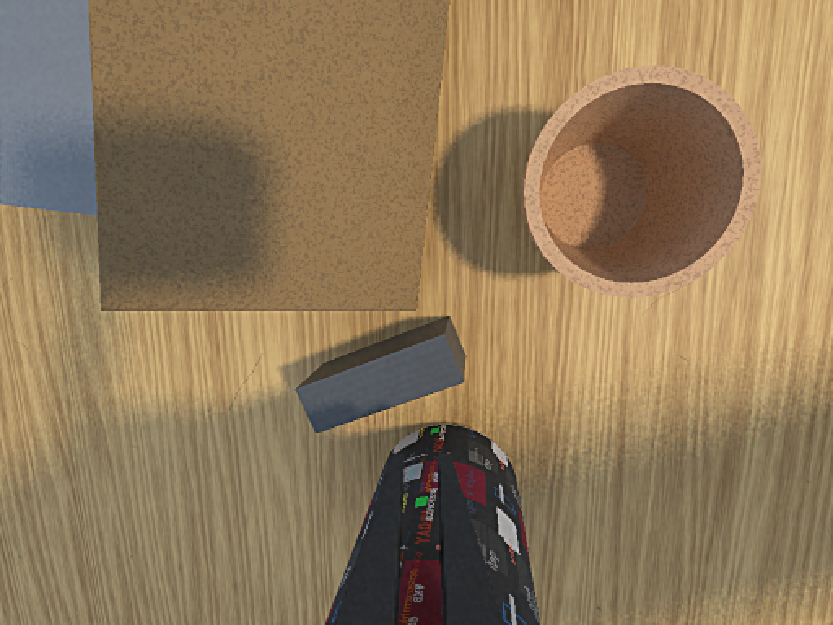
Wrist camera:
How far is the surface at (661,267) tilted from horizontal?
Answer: 87°
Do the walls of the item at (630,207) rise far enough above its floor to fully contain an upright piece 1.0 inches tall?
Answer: yes
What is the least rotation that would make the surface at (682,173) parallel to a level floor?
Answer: 81°
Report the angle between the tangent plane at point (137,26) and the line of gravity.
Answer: 56°
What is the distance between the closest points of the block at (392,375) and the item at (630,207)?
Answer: 1.8 inches
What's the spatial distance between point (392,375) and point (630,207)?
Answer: 4.6 inches
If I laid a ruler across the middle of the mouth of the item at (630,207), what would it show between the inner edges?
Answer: 2.2 inches
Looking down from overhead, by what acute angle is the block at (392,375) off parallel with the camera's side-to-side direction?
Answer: 23°
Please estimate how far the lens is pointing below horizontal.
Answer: 77°
